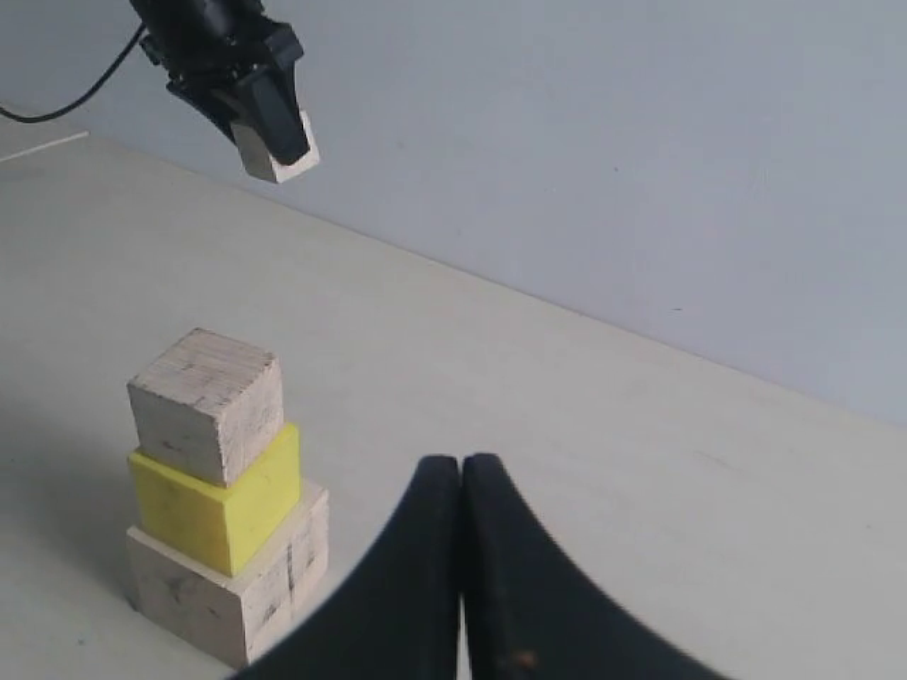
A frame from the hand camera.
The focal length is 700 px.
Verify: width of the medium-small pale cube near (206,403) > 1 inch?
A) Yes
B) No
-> A) Yes
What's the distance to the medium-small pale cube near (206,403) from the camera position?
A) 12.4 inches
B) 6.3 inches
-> A) 12.4 inches
